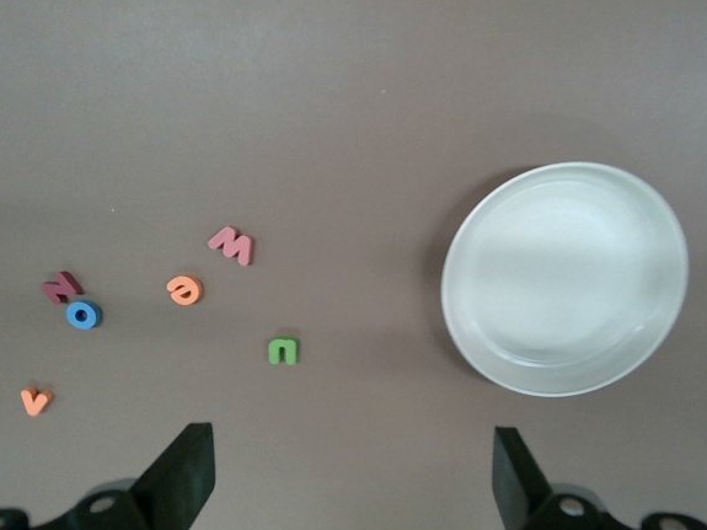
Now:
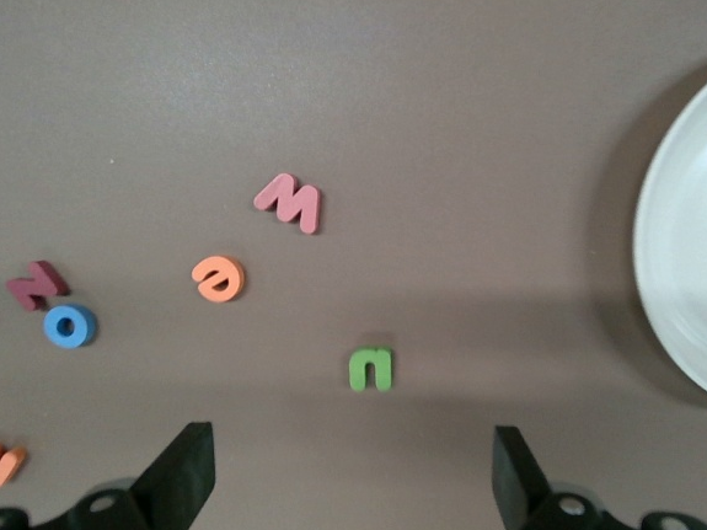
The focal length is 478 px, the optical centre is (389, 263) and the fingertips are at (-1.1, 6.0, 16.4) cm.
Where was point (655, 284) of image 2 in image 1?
[456, 305]
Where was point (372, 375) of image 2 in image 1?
[284, 354]
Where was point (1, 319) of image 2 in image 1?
[37, 307]
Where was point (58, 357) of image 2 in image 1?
[76, 334]
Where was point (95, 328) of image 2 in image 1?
[101, 317]
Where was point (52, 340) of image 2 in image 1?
[72, 323]
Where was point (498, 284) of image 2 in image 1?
[366, 301]
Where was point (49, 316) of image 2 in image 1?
[70, 308]
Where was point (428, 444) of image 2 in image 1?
[320, 398]
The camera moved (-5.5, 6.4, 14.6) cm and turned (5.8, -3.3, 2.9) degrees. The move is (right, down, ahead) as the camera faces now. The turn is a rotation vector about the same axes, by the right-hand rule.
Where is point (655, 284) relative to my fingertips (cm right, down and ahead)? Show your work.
In image 1: (456, 305)
Lens distortion: small
Without the rotation = (456, 305) rotated by (-5.8, 3.3, -2.9) degrees = (489, 351)
Parallax in x = 489 − 655 = -166 px
Pixels from centre = 489 − 389 = 100 px
Depth = (focal length × move right − pixels from centre × move ahead) / parallax = (478 × (-5.5) − 100 × 14.6) / (-166) = (-2629 − 1460) / (-166) = -4089 / (-166) = 24.6 cm
Right of the camera ≈ 13.9 cm
Down from the camera ≈ 1.1 cm
Offset = (right, down, depth) − fingertips = (13.9, 1.1, 24.6) − (-1.1, 6.0, 16.4) = (15.0, -4.9, 8.2) cm
Between the fingers? no
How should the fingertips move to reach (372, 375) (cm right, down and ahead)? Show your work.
In image 1: (284, 354)
Lens distortion: small
Without the rotation = (284, 354) rotated by (-5.8, 3.3, -2.9) degrees = (316, 409)
Parallax in x = 316 − 372 = -56 px
Pixels from centre = 316 − 389 = -73 px
Depth = (focal length × move right − pixels from centre × move ahead) / parallax = (478 × (-5.5) − (-73) × 14.6) / (-56) = (-2629 − (-1065.8)) / (-56) = -1563.2 / (-56) = 27.9 cm
Right of the camera = (x − centre x) × depth / focal length = (372 − 389) × 27.9 / 478 = -1.0 cm
Down from the camera = (y − centre y) × depth / focal length = (375 − 263) × 27.9 / 478 = 6.5 cm
Offset = (right, down, depth) − fingertips = (-1.0, 6.5, 27.9) − (-1.1, 6.0, 16.4) = (0.1, 0.5, 11.5) cm
Between the fingers? no
